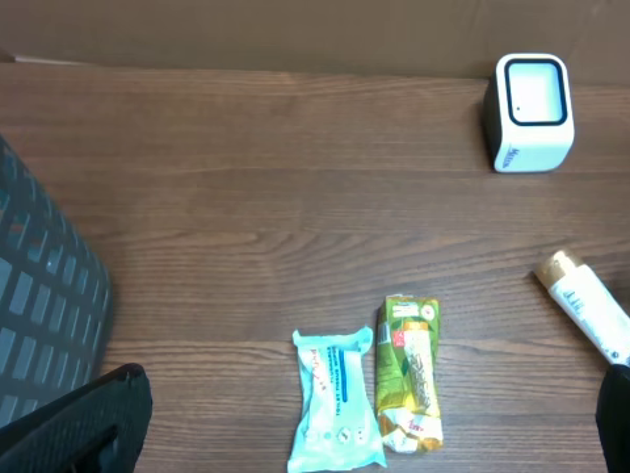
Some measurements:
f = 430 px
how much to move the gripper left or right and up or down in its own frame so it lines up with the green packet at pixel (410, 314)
The gripper should go 4.0 cm right and 16.8 cm down.
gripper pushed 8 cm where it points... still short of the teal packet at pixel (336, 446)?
Yep.
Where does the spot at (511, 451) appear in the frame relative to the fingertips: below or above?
In the frame, the spot at (511, 451) is below the fingertips.
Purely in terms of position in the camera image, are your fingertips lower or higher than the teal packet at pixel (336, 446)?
In the camera image, the fingertips appear higher than the teal packet at pixel (336, 446).
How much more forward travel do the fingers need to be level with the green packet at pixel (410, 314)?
Still 25.7 cm.
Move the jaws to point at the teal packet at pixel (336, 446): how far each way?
2.6 cm left and 25.0 cm down.
